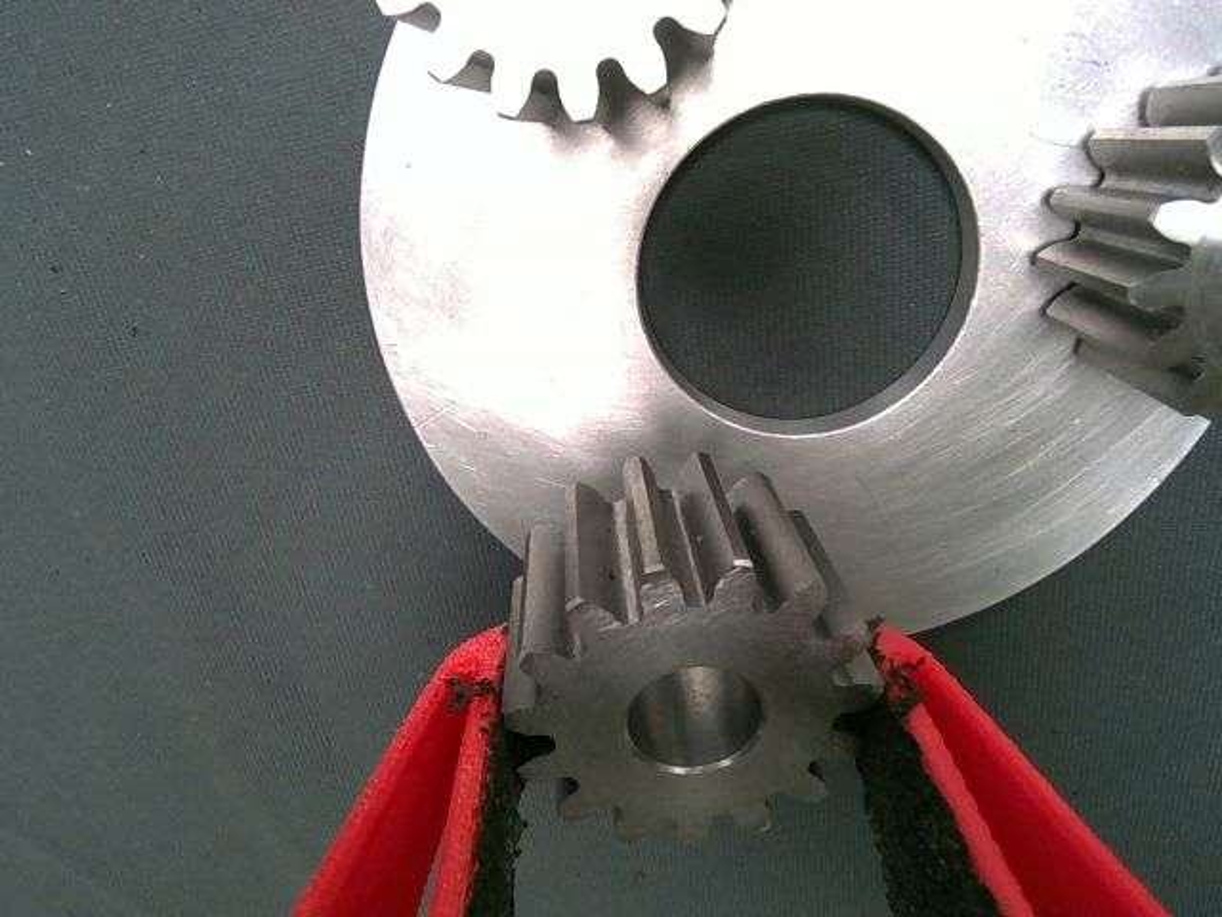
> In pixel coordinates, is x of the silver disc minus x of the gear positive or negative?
Positive
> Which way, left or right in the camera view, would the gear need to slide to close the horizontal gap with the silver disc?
Right
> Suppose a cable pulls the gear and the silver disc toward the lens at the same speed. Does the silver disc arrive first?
No
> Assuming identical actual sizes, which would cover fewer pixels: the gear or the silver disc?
The silver disc
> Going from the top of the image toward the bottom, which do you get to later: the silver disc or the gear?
The gear
